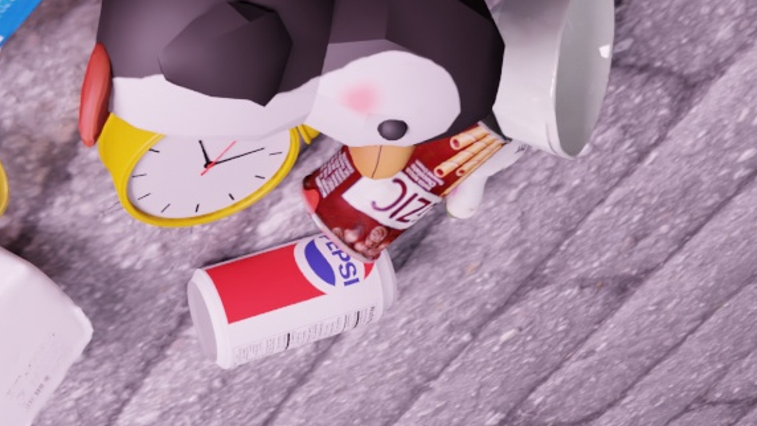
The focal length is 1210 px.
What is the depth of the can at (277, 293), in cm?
84.0
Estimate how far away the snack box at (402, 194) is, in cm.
77.0
